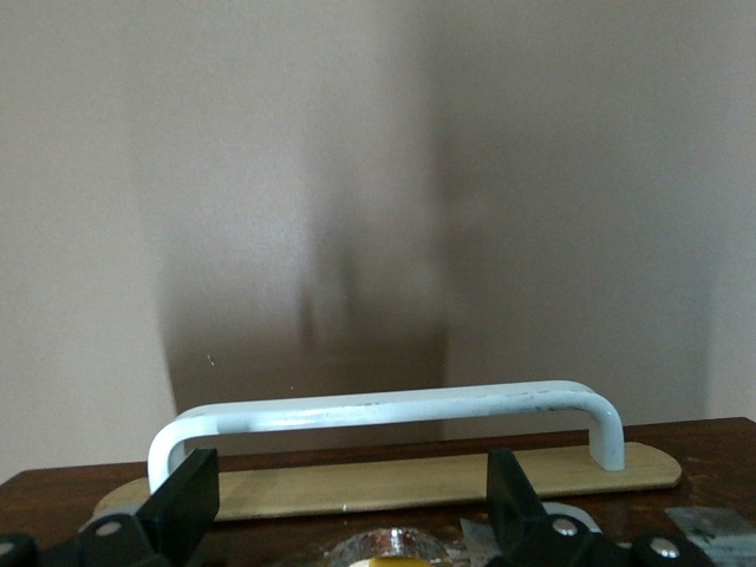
Could you work out how far sideways the hand has to go to line up with the white handle near (x=379, y=408)? Answer in centimeters.
Answer: The lateral shift required before the jaws line up with the white handle near (x=379, y=408) is 1.0 centimetres right.
Estimate depth: the white handle near (x=379, y=408). Answer in centimeters.
Answer: The white handle near (x=379, y=408) sits 15.8 centimetres from the camera.
